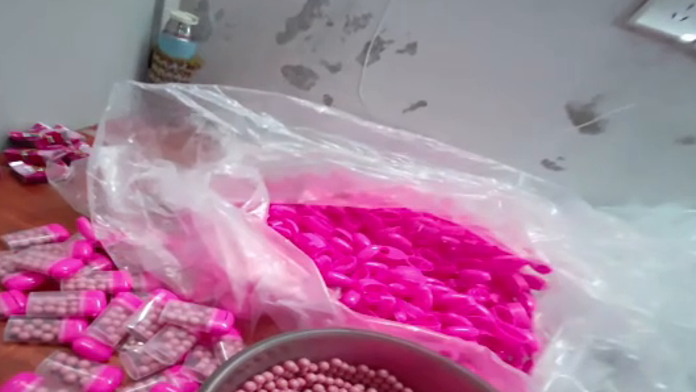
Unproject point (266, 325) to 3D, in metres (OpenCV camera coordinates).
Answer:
(-0.080, 0.174, 0.393)

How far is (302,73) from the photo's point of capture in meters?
0.878

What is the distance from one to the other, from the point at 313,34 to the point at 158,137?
17.07 inches

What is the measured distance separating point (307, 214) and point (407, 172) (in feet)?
0.439

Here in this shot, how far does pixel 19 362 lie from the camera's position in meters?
0.276

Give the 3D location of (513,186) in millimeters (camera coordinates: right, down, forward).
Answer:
(195, -8, 590)

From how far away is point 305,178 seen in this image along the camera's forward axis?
2.051 feet

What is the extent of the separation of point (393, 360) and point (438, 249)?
21.9 centimetres

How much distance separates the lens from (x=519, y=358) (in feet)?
1.579

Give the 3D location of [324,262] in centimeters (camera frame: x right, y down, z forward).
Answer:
(-2.4, 9.6, 45.5)

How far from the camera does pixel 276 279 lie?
393 millimetres

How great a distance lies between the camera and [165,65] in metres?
0.787

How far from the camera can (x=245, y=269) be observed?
1.290 ft

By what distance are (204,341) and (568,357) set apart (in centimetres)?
38.8

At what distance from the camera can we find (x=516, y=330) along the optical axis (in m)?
0.477

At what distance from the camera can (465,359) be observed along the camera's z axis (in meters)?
0.388
